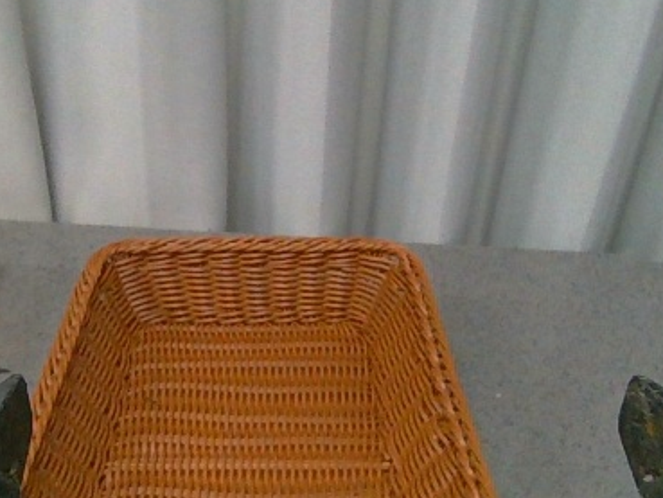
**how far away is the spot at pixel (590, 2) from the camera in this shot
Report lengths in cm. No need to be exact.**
59 cm

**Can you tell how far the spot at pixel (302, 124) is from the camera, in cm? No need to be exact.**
62 cm

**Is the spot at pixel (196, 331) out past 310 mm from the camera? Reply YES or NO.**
YES

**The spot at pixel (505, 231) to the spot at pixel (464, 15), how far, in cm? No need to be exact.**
23 cm

